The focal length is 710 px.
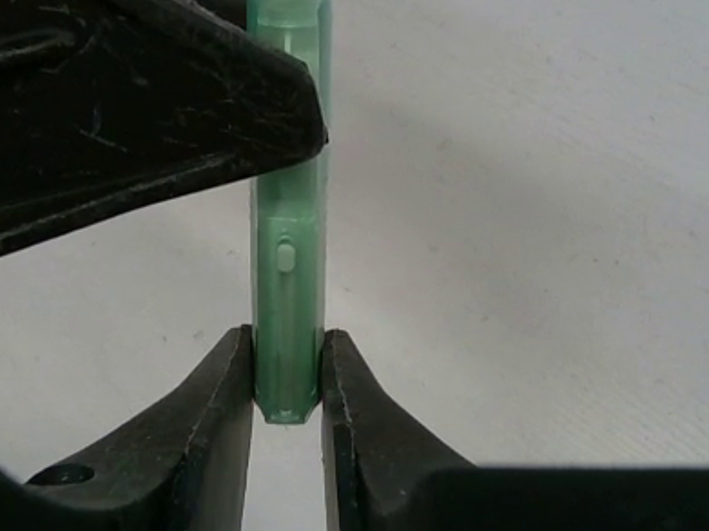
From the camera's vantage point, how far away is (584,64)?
339mm

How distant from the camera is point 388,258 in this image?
0.333 metres

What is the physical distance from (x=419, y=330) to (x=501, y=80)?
131 millimetres

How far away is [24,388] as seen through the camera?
369 mm

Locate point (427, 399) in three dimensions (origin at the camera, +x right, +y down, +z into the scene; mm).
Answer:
(30, 57, 303)

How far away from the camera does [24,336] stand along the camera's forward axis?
0.382 metres

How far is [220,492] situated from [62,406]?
0.302 metres

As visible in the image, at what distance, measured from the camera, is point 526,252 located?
0.314 m

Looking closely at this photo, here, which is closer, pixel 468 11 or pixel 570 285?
pixel 570 285

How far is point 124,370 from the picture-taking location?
35.4cm

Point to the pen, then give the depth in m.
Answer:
[289,294], 0.125 m

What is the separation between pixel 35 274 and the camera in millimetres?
396

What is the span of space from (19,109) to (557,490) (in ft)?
0.278

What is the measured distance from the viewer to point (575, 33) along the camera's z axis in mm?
347

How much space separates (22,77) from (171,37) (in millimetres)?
20

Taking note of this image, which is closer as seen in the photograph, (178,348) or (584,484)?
(584,484)

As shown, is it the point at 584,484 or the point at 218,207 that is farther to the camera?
the point at 218,207

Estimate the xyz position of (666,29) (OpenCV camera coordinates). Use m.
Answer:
(0.144, -0.109, 0.333)
